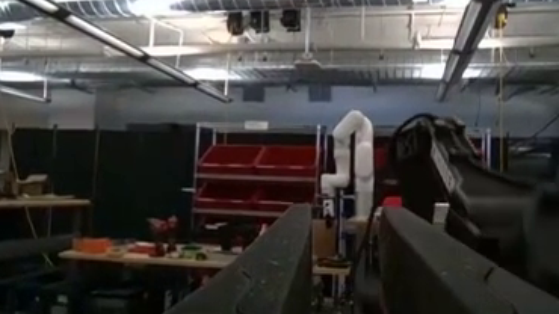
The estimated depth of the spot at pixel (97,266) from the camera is 3.5 meters.
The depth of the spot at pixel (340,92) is 5.3 meters.
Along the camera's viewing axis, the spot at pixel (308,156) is 4.3 meters out.
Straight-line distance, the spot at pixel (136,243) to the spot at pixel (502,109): 3.8 meters.
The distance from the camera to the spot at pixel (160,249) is 3.5 meters.
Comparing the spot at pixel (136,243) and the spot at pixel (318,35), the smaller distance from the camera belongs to the spot at pixel (136,243).
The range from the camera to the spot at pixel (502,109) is 5.0 meters.
